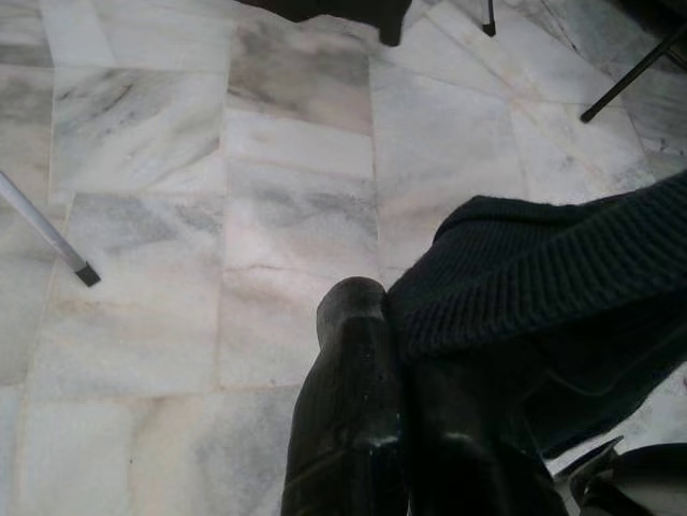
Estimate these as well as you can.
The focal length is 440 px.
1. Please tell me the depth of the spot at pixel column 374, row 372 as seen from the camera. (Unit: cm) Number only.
5.9
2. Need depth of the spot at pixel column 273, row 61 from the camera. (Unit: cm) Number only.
95.6
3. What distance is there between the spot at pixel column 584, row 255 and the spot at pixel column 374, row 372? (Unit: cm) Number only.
3.4
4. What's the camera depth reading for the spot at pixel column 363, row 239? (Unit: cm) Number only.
80.7
